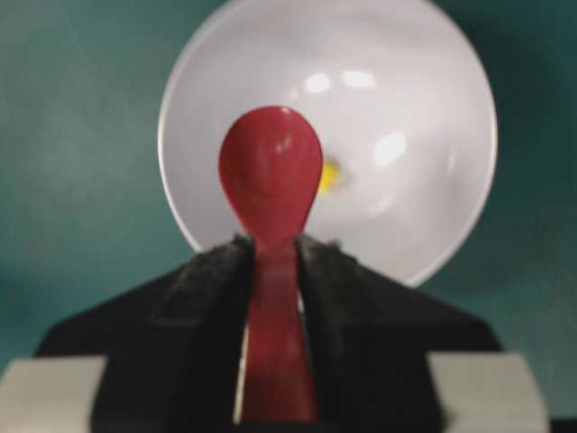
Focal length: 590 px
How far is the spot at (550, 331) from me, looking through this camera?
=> around 30 cm
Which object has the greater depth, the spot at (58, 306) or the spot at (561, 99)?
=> the spot at (58, 306)
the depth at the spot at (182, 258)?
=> around 36 cm
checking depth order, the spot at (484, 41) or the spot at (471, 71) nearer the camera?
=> the spot at (471, 71)
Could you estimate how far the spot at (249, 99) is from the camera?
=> around 31 cm
